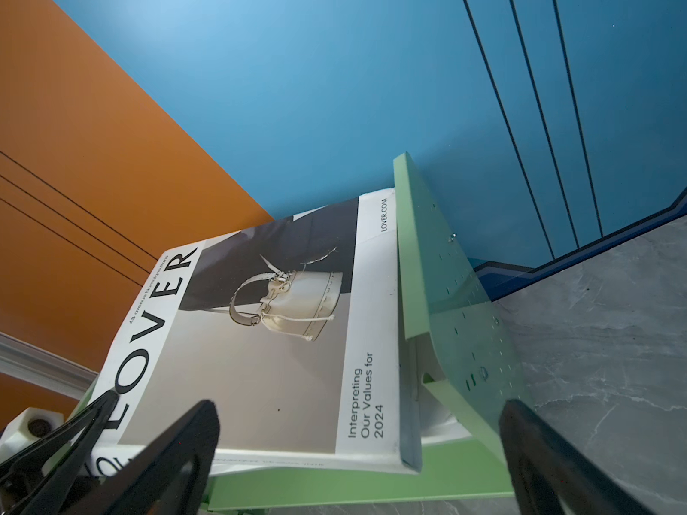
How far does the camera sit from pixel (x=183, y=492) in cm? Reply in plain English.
Looks like 8.5 cm.
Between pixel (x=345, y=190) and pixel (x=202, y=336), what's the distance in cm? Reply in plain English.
Roughly 24.5 cm in a straight line.
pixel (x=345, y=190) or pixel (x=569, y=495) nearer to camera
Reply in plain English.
It looks like pixel (x=569, y=495) is nearer.
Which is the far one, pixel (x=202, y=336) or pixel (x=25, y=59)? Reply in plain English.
Farther: pixel (x=25, y=59)
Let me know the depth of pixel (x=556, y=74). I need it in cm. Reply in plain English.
Looks like 30.5 cm.
